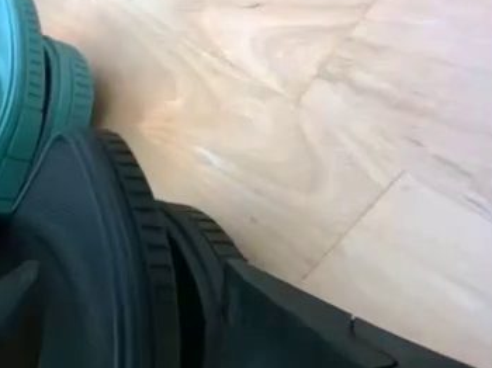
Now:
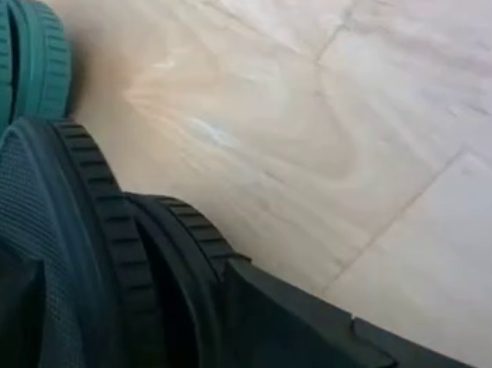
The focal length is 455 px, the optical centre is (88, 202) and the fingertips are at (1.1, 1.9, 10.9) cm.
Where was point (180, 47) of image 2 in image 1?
[188, 88]
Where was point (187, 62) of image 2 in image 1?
[193, 101]
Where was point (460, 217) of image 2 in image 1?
[400, 223]
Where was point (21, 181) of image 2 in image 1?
[65, 178]
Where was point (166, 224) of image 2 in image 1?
[186, 227]
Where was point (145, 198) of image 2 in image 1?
[169, 205]
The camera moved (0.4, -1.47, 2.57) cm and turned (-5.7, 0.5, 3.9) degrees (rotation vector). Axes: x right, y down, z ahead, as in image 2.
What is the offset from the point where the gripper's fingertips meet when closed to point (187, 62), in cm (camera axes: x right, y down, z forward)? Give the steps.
Same point in image 1: (193, 101)
Lens distortion: small
With the camera's turn undone = (193, 101) rotated by (5.7, -0.5, -3.9) degrees = (183, 45)
Parallax in y = 45 - 62 = -17 px
Pixels from centre = 45 - 202 = -157 px
Depth = (focal length * move down - pixels from centre * move ahead) / parallax = (455 * (-1.47) - (-157) * 2.57) / (-17) = (-668.85 - (-403.49)) / (-17) = -265.36 / (-17) = 15.6 cm
Right of the camera = (x - centre x) * depth / focal length = (187 - 88) * 15.6 / 455 = 3.4 cm
Down from the camera = (y - centre y) * depth / focal length = (62 - 202) * 15.6 / 455 = -4.8 cm
Offset = (right, down, depth) - fingertips = (3.4, -4.8, 15.6) - (1.1, 1.9, 10.9) = (2.3, -6.7, 4.7) cm
Between the fingers? no
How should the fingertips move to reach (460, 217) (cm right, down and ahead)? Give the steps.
Same point in image 1: (400, 223)
Lens distortion: small
With the camera's turn undone = (400, 223) rotated by (5.7, -0.5, -3.9) degrees = (394, 157)
Parallax in x = 394 - 460 = -66 px
Pixels from centre = 394 - 88 = 306 px
Depth = (focal length * move right - pixels from centre * move ahead) / parallax = (455 * 0.4 - 306 * 2.57) / (-66) = (182 - 786.42) / (-66) = -604.42 / (-66) = 9.2 cm
Right of the camera = (x - centre x) * depth / focal length = (460 - 88) * 9.2 / 455 = 7.5 cm
Down from the camera = (y - centre y) * depth / focal length = (217 - 202) * 9.2 / 455 = 0.3 cm
Offset = (right, down, depth) - fingertips = (7.5, 0.3, 9.2) - (1.1, 1.9, 10.9) = (6.4, -1.6, -1.7) cm
Between the fingers? no
